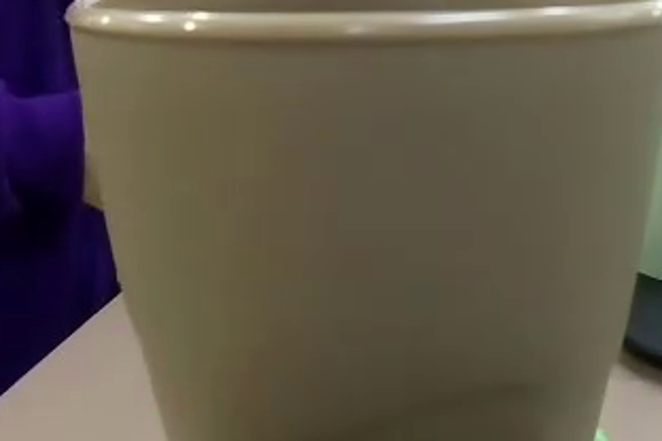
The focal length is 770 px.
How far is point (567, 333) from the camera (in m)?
0.08
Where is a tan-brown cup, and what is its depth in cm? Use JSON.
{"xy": [374, 177], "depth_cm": 6.3}
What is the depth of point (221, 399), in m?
0.08
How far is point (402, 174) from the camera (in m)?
0.06
